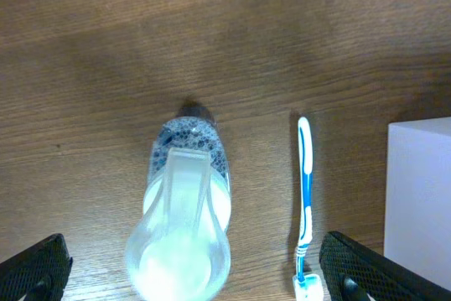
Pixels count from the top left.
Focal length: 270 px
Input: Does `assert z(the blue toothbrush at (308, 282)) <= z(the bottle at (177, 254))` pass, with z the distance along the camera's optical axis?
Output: no
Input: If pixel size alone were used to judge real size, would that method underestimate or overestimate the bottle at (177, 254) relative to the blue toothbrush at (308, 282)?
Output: overestimate
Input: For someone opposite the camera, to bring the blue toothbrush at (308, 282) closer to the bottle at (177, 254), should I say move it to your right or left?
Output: right
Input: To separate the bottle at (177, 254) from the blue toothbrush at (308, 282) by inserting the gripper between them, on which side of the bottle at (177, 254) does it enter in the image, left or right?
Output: right
